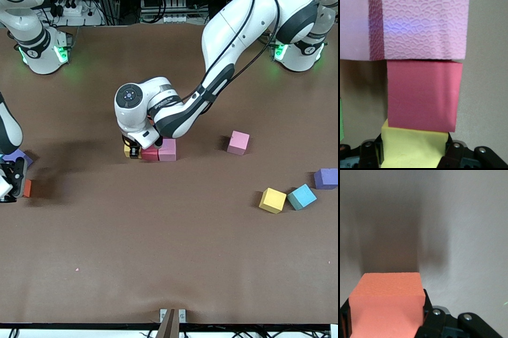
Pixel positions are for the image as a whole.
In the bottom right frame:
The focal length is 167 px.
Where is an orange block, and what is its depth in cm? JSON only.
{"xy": [386, 303], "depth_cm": 12.5}
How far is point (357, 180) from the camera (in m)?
0.184
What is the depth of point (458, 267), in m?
0.184
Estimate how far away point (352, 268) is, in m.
0.194
